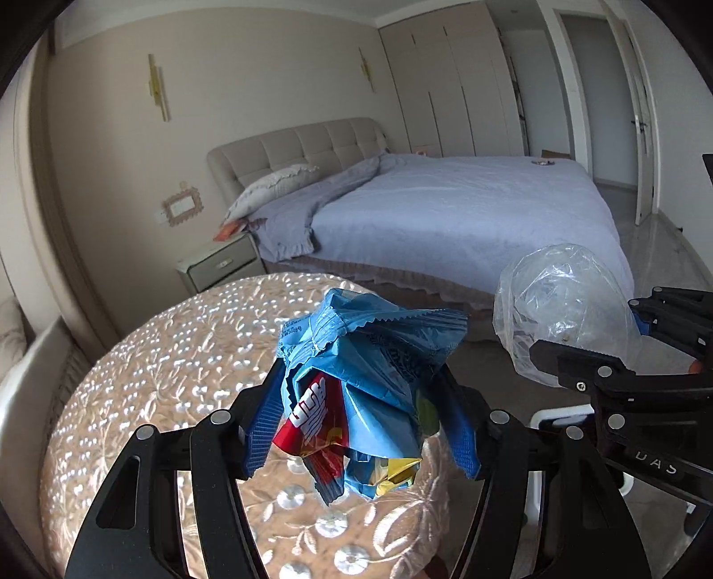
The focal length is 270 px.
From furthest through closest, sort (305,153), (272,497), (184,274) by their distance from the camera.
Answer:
1. (305,153)
2. (184,274)
3. (272,497)

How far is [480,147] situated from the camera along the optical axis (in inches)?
104.25

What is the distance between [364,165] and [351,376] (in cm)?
207.6

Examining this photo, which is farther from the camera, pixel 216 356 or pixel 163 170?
pixel 163 170

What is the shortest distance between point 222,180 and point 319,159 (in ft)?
2.878

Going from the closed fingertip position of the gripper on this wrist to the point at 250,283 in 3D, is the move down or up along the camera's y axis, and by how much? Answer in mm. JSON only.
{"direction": "up", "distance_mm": 68}

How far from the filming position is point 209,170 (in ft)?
5.122

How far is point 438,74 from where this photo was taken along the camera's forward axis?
7.807 feet

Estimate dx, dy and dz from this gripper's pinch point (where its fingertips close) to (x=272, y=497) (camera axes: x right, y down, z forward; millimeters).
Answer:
(-72, 134, 48)

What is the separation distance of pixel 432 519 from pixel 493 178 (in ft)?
4.502

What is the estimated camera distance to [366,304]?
3.87 inches

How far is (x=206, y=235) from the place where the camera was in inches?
65.94

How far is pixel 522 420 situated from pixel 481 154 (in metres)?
3.068

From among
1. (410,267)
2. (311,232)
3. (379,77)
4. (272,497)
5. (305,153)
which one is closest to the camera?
(272,497)

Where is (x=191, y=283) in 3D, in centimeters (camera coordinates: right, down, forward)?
(-96.9, -8.8, 138.5)

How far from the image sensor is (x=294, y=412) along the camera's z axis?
7.4cm

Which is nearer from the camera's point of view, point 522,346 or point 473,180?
point 522,346

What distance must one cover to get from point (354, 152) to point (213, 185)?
1371 mm

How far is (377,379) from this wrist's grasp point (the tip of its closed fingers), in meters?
0.049

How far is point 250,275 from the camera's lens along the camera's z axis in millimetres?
1605

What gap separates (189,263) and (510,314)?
5.555 ft

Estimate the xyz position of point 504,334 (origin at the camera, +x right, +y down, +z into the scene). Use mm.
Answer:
(79, 20, 133)

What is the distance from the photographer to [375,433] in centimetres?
7.5

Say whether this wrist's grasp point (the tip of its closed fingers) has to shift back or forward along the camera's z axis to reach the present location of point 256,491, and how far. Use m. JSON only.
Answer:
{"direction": "forward", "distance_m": 0.054}

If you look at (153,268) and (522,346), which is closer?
(522,346)

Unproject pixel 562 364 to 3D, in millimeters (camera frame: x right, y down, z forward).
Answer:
(91, 29, 95)

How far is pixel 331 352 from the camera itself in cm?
8.5
